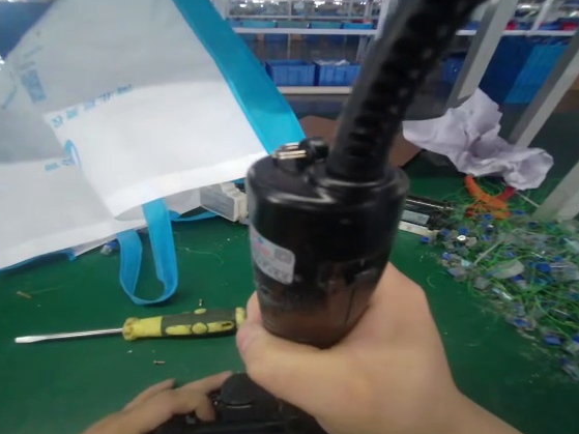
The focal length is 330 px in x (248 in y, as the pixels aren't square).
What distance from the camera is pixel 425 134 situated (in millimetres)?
628

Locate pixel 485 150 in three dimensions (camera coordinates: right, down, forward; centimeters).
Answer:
(40.3, -18.1, 68.2)

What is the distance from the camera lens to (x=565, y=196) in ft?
1.407

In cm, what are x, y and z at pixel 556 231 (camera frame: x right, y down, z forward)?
(32.5, 2.4, 40.7)

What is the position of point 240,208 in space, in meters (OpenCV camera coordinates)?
(-0.071, -0.016, 0.471)

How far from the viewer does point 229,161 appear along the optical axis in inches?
15.19

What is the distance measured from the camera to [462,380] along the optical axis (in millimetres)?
303

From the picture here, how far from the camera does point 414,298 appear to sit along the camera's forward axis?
0.119 meters

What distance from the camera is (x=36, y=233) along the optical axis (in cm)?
41.8

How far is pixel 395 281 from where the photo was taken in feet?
0.391

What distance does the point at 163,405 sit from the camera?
0.198m

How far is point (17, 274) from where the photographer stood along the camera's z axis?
38.9 centimetres
